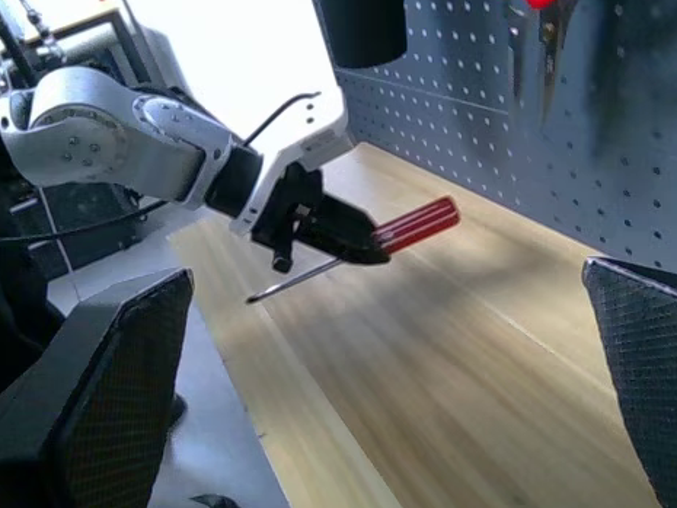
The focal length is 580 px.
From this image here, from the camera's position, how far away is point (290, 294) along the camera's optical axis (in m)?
0.53

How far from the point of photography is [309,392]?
423 millimetres

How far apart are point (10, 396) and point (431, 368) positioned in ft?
1.17

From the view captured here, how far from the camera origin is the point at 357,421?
15.12 inches

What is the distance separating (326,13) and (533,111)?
17.0cm

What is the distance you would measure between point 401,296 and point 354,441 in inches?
5.55

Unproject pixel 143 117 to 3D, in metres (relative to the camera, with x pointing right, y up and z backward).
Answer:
(-0.121, 0.085, -0.355)

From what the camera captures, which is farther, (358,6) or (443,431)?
(358,6)

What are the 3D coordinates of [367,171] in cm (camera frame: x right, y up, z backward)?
(3.5, 10.0, -69.4)

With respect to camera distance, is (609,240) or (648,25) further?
(609,240)

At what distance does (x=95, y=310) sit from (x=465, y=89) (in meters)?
0.46

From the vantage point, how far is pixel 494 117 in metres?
0.47

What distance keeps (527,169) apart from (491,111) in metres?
0.06

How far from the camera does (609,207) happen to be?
0.41m

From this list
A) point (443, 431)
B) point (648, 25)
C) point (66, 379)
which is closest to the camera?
point (66, 379)

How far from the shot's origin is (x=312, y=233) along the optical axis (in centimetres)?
42.5

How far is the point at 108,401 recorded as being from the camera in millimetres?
68

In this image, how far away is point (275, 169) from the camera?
376 mm

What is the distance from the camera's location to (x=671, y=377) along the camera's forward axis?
7.7cm

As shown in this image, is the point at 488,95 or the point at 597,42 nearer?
the point at 597,42

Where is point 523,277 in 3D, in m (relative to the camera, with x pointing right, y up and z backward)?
(0.142, -0.018, -0.443)

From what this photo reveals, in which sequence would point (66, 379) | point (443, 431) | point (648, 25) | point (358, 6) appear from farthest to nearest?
point (358, 6) → point (443, 431) → point (648, 25) → point (66, 379)

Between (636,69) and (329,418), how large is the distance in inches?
11.41
